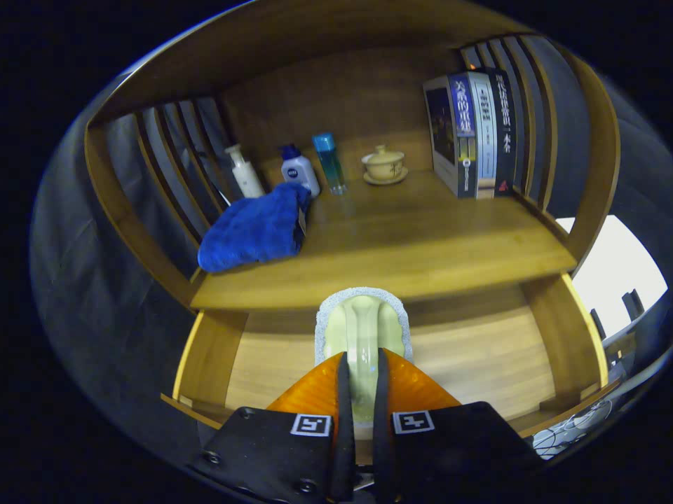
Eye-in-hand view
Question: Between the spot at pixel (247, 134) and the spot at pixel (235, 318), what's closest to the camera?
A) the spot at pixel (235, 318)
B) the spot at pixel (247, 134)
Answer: A

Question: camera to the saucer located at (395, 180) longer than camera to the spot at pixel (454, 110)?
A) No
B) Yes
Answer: B

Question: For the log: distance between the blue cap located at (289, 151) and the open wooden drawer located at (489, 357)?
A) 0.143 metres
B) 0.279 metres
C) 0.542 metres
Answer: C

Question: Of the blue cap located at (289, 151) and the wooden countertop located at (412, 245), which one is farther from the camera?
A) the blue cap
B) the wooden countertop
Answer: A

